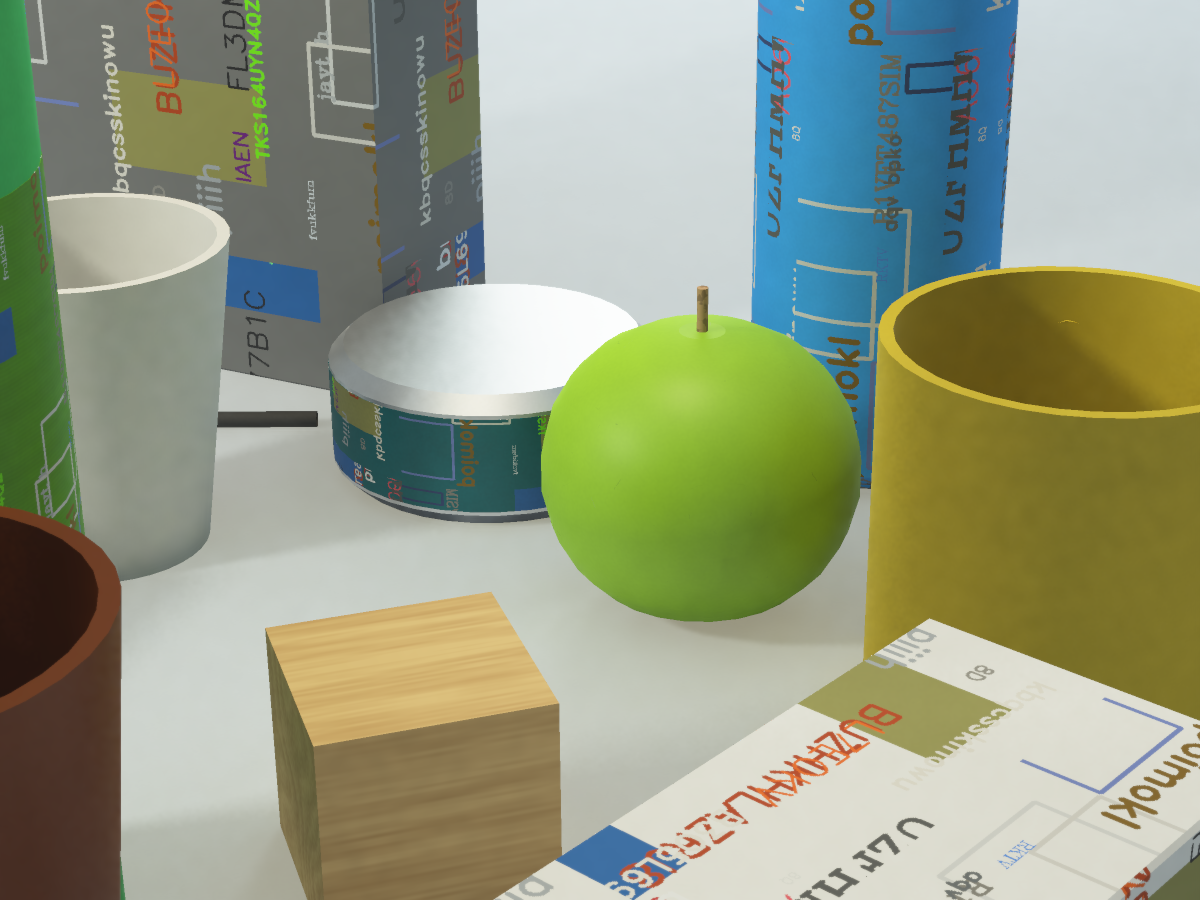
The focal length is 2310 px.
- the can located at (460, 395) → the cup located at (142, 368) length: 0.080 m
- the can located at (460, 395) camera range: 0.564 m
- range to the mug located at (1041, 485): 0.441 m
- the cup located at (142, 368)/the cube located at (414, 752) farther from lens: The cup
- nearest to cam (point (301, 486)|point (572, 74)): Point (301, 486)
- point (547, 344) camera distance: 0.593 m
